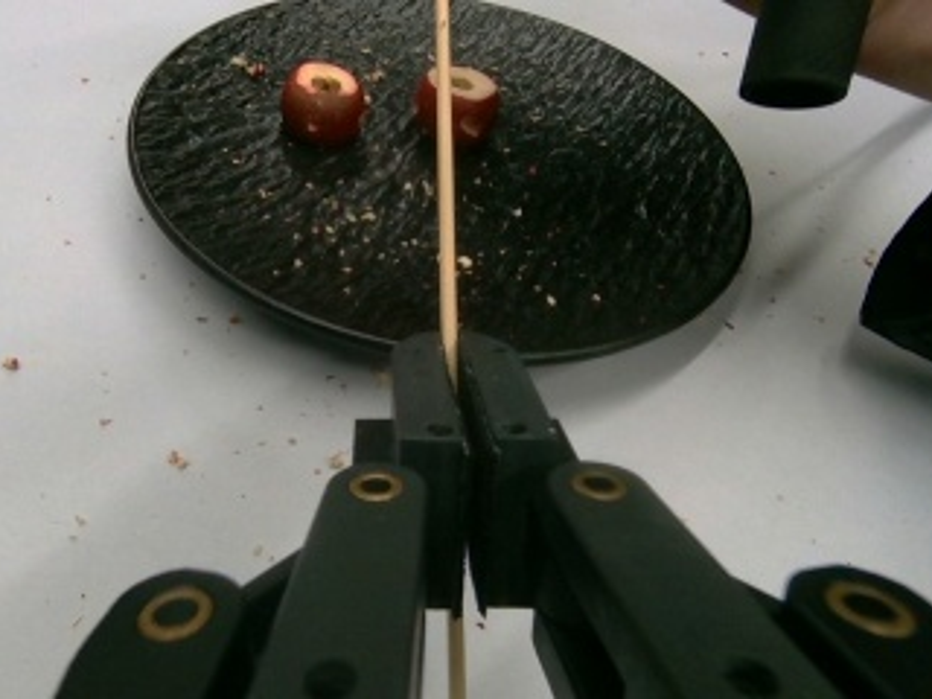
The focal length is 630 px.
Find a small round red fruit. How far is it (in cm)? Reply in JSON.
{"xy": [324, 94], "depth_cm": 21.4}
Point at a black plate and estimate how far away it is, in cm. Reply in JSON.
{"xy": [601, 211], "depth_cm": 21.6}
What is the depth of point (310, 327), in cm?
15.5
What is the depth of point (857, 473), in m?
0.171
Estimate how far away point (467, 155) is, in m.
0.232
